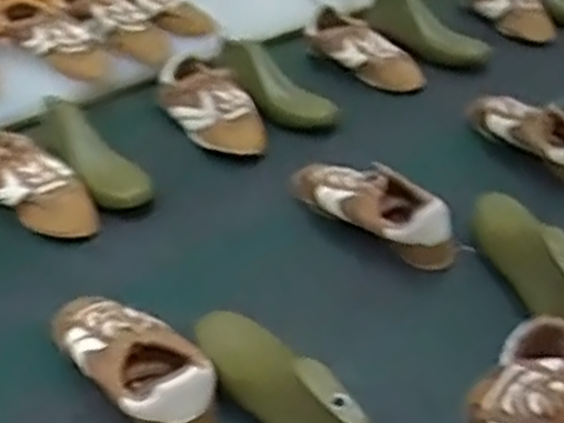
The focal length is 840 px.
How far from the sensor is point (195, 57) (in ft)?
4.11

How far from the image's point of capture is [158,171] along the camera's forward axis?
110.0cm

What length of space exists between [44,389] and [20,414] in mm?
32

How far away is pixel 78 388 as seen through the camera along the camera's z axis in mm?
774

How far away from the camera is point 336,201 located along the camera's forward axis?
0.95 meters

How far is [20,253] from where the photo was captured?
96.6 centimetres

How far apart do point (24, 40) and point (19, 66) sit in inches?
1.91

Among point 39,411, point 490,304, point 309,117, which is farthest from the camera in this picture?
point 309,117

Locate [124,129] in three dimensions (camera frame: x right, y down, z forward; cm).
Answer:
(-22.3, -11.5, 120.2)

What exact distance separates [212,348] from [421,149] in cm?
68.1

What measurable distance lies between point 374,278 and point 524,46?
688 mm

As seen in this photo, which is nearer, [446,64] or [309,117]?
[309,117]

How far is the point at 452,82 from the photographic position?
130.7 centimetres

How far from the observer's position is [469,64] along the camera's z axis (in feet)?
4.21

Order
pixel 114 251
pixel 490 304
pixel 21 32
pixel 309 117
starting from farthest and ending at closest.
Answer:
pixel 21 32, pixel 309 117, pixel 114 251, pixel 490 304

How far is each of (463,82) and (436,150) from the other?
0.11m

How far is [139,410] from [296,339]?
19.7cm

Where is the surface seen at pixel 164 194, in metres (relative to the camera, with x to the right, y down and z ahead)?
(-0.145, -0.020, 1.046)

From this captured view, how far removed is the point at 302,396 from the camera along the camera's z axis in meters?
0.66

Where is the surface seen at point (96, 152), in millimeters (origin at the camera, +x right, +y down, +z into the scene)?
(-232, -73, 1059)

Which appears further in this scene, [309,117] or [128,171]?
[309,117]

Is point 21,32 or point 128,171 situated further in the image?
point 21,32

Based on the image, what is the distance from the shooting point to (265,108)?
1.18 m
